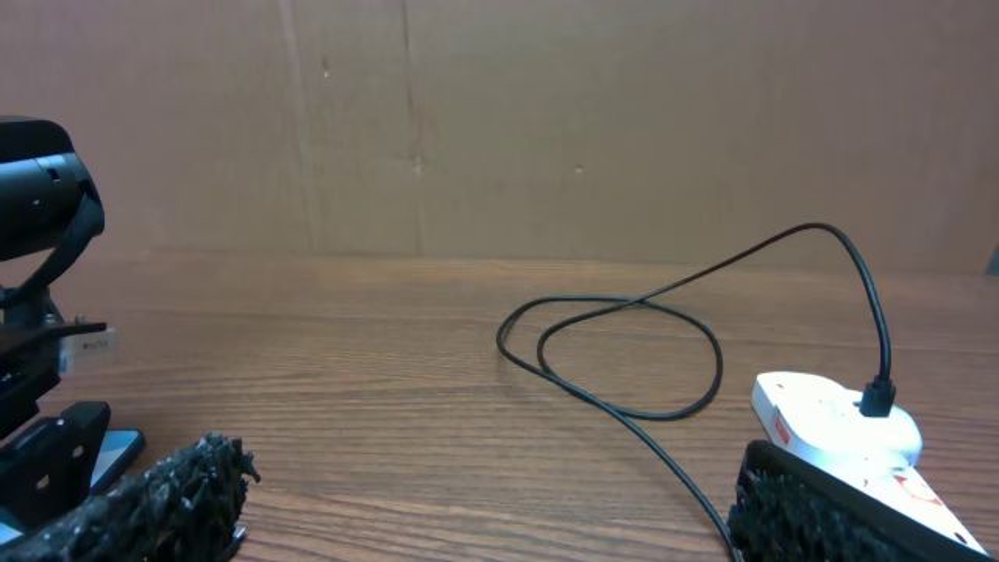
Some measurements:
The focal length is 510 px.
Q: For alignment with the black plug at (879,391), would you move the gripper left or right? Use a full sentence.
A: In this image, the black plug at (879,391) sits on the gripper's right.
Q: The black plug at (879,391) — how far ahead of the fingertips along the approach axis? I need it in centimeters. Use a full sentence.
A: The fingertips would draw even with the black plug at (879,391) after a forward move of 15.7 centimeters.
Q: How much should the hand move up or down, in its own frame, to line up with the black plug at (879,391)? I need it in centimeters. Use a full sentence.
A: The up/down offset of the black plug at (879,391) from the tool axis, in the gripper frame, is 10.0 centimeters down.
